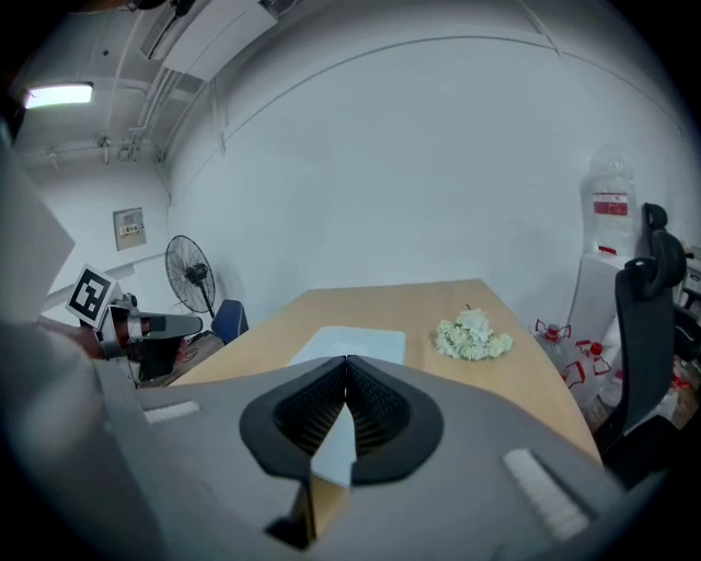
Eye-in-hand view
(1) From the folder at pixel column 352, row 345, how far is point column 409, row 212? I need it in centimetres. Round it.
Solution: 61 centimetres.
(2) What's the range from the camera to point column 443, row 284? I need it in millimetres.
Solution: 683 millimetres.
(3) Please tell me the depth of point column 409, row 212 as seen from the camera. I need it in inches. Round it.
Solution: 27 inches.
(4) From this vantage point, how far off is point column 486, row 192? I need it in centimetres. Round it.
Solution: 53 centimetres.
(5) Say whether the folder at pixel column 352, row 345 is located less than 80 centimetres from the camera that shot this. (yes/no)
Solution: Yes.
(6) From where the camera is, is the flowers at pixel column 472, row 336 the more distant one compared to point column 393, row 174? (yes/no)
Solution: No.
